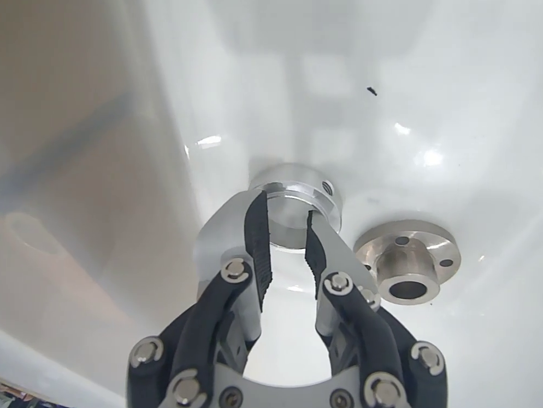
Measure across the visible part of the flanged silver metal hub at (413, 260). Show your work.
Real span: about 4.5 cm
Edge pixels: (389, 221), (436, 296)
Apparent span = sqrt((436 - 389)^2 + (296 - 221)^2) = 89 px
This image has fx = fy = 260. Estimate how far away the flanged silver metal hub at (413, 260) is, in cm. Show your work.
Distance from the camera = focal length * real span / apparent span = 260 * 4.5 / 89 = 13.1 cm
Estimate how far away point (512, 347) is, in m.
0.211
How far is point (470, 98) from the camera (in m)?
0.090
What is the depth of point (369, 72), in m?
0.090
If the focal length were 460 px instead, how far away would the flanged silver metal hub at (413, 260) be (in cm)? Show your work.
Distance from the camera = focal length * real span / apparent span = 460 * 4.5 / 89 = 23.3 cm
